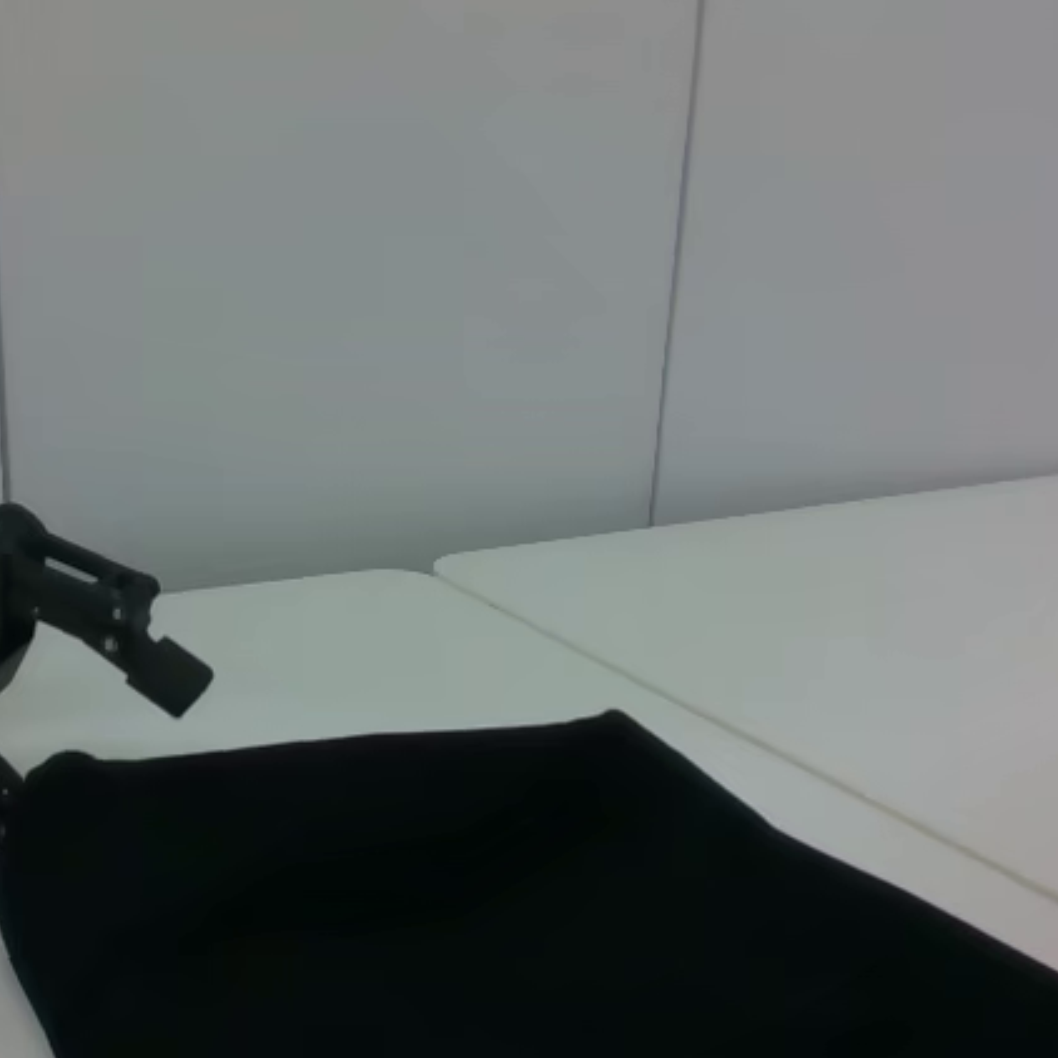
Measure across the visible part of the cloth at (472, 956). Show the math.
True size ≈ 28.7 cm
Opposite edges: (11, 956), (1019, 956)
Size in the image = 1019 − 11 = 1008 px
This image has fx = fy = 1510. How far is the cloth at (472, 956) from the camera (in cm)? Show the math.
Depth = focal length × true size ÷ size in the image = 1510 × 28.7 ÷ 1008 = 43.0 cm
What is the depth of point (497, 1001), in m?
0.41
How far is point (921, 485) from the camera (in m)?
1.01
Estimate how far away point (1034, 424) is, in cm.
103.5
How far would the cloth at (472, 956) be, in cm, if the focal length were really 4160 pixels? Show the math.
Depth = focal length × true size ÷ size in the image = 4160 × 28.7 ÷ 1008 = 118.4 cm
